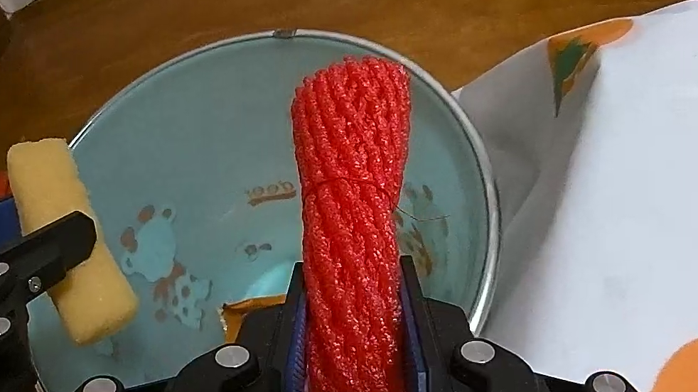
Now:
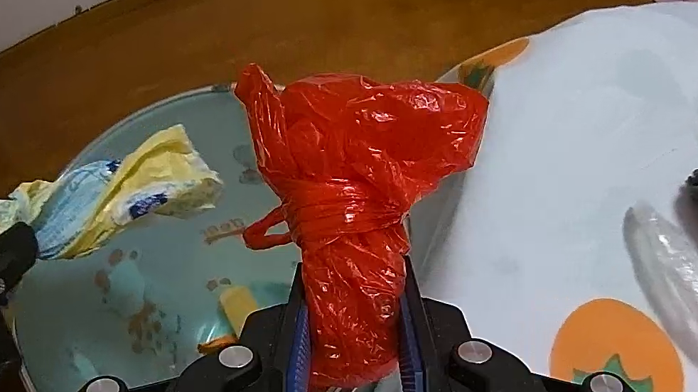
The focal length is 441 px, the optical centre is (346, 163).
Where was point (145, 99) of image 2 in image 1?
[199, 45]
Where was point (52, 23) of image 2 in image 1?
out of view
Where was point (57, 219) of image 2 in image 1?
moved
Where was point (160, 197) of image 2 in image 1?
moved
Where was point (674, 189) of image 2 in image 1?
out of view
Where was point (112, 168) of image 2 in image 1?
moved
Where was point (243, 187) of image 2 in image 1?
hidden
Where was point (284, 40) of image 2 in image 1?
out of view
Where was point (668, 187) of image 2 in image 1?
out of view
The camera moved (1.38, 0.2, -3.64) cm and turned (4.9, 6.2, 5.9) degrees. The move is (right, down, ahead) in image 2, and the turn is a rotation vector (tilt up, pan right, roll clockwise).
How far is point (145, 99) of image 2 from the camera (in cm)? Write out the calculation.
Same point in image 1: (199, 45)
Lens distortion: too large to triangulate
Depth ≈ 125.7 cm
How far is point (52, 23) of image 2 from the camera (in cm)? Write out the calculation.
Same point in image 1: out of view, so can't triangulate
Depth ≈ 160.4 cm
